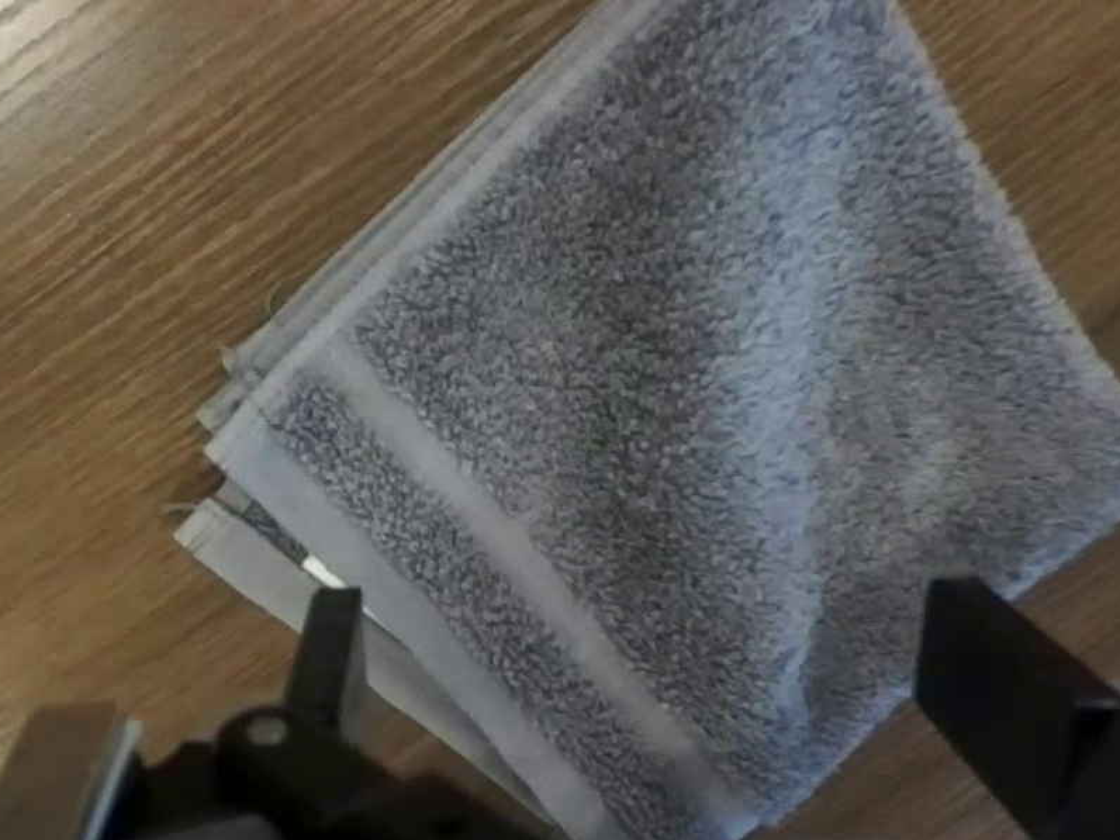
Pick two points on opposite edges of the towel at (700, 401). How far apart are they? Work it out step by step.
True span ≈ 16.5 cm
Edge pixels: (406, 656), (980, 160)
Apparent span = √((980 - 406)² + (656 - 160)²) = 759 px
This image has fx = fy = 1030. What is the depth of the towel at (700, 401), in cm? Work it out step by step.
Depth = focal length × true span / apparent span = 1030 × 16.5 / 759 = 22.4 cm
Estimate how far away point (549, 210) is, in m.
0.215
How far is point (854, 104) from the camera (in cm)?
21.2
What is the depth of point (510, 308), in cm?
22.0
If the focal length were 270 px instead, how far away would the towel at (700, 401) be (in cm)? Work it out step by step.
Depth = focal length × true span / apparent span = 270 × 16.5 / 759 = 5.9 cm
